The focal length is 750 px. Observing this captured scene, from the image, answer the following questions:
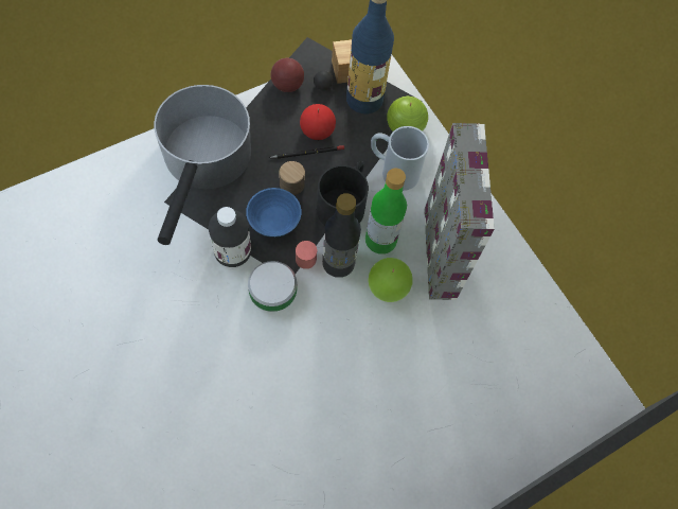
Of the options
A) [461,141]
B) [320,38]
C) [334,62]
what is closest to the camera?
[461,141]

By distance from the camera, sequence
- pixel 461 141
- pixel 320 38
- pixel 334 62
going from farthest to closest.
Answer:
pixel 320 38
pixel 334 62
pixel 461 141

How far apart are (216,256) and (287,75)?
390 millimetres

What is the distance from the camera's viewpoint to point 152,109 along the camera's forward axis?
2509 millimetres

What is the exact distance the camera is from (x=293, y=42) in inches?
104.63

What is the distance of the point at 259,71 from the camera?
2.598 m

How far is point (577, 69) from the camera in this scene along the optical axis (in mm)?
2681

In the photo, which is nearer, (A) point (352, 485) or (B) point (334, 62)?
(A) point (352, 485)

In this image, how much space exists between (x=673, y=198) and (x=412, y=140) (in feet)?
4.784

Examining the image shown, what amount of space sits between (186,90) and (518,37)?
169.9 cm

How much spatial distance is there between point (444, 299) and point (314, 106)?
444 mm

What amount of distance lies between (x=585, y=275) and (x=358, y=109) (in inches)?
46.26

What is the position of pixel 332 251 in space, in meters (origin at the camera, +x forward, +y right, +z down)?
(1.268, -0.012, -0.005)

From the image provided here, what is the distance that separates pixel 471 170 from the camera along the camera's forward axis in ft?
3.699

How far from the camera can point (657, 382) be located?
7.239 ft

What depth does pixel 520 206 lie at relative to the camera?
7.980 feet

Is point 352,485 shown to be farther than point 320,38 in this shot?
No

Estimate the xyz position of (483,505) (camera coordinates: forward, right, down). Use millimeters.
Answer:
(1205, 234, 406)

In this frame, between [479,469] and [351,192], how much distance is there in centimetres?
55.3

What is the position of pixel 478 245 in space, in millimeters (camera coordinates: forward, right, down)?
(1139, 213, -14)

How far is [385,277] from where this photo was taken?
1.286 meters

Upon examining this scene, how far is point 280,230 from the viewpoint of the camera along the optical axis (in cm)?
138.5
